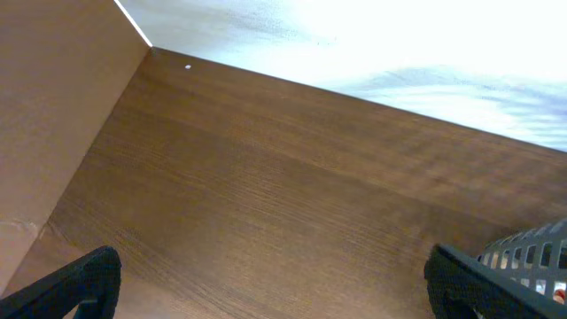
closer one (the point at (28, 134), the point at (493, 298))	the point at (493, 298)
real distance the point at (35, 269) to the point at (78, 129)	255 mm
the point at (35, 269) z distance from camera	496 mm
